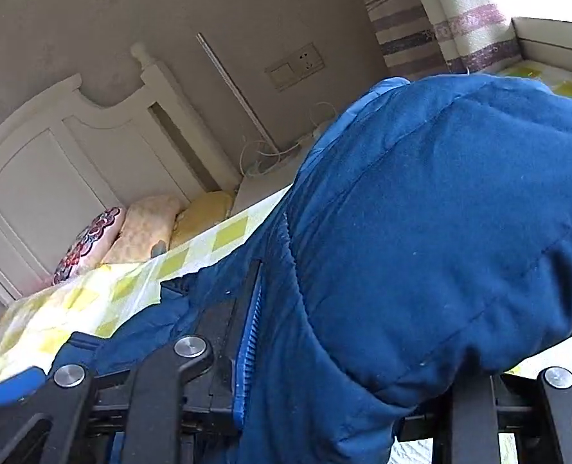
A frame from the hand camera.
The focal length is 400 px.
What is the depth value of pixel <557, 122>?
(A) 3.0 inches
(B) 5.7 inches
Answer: (A) 3.0 inches
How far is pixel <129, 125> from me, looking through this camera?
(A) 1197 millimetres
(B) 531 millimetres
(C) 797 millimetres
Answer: (A) 1197 millimetres
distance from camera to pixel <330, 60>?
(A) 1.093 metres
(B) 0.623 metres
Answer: (A) 1.093 metres
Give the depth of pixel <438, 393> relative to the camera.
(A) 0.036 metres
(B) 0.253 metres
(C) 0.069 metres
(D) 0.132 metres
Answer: (C) 0.069 metres
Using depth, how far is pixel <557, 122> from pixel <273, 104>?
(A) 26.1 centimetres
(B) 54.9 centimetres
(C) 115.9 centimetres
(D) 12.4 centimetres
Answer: (C) 115.9 centimetres
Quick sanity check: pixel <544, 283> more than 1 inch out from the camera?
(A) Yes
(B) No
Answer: (A) Yes
